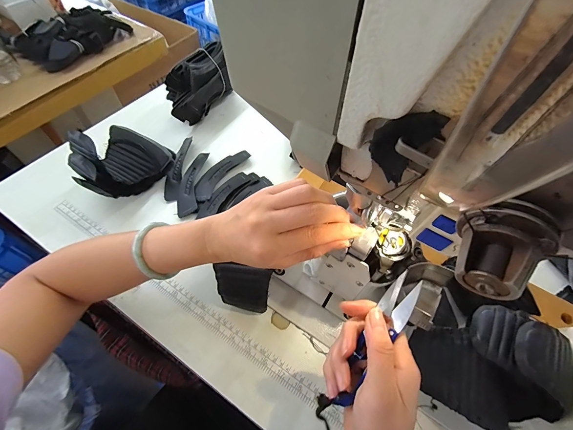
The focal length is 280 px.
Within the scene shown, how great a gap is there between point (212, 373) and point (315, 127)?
12.86 inches

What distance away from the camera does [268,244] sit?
0.207 m

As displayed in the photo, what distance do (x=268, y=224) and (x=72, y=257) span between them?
0.230 m

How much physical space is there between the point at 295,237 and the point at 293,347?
0.212 m

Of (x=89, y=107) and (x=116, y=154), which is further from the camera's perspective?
(x=89, y=107)

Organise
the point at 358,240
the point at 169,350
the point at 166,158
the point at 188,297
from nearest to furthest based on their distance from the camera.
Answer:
1. the point at 358,240
2. the point at 169,350
3. the point at 188,297
4. the point at 166,158

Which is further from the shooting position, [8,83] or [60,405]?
[8,83]

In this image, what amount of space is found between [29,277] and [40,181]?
258mm

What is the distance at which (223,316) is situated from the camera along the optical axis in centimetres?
37.3

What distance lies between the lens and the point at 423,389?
0.299m

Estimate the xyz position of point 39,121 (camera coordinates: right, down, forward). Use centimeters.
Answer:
(-50.3, -19.0, 56.8)

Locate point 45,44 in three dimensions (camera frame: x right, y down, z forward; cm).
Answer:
(-48.9, -34.6, 56.5)

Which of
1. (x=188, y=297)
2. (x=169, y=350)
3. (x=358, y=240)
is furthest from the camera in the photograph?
(x=188, y=297)

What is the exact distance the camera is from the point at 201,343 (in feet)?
1.135

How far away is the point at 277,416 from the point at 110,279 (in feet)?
0.798

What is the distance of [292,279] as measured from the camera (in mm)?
391

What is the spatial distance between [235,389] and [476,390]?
25.8 cm

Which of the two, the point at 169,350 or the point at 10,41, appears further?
the point at 10,41

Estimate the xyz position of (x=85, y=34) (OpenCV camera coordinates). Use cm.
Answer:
(-42.7, -38.3, 59.3)

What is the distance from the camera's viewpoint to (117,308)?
1.209 feet

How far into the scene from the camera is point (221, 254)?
0.845ft

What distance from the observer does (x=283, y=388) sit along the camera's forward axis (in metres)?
0.333

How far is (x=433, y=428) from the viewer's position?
317 mm
